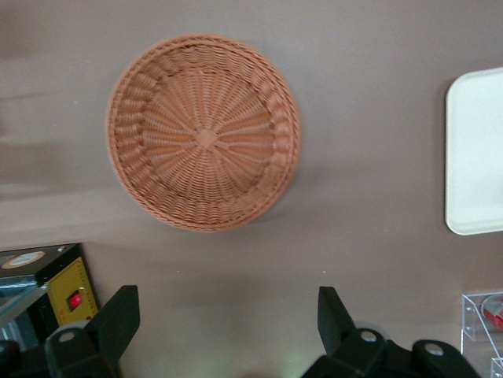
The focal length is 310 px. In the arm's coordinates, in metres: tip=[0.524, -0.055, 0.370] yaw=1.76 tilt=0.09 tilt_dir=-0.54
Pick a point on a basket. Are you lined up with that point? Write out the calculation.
Basket: at (203, 124)
Spot straight below the gripper: (257, 175)
Gap right in the image: about -0.088 m
Gap up in the image: about 0.085 m
Image right, in the arm's axes = (cos(yaw), sin(yaw)) = (cos(1.76), sin(1.76)) = (-0.188, 0.982)
Image up, in the arm's axes = (-sin(yaw), cos(yaw)) = (-0.982, -0.188)
Move = gap right * image right + gap up * image up = -0.088 * (-0.188, 0.982) + 0.085 * (-0.982, -0.188) = (-0.067, -0.102) m
Target = tip + move = (0.524, -0.055) + (-0.067, -0.102) = (0.457, -0.157) m
Length of the move = sqrt((-0.067)^2 + (-0.102)^2) = 0.122 m
Lined up (within 0.02 m)? 0.122 >= 0.02, so no
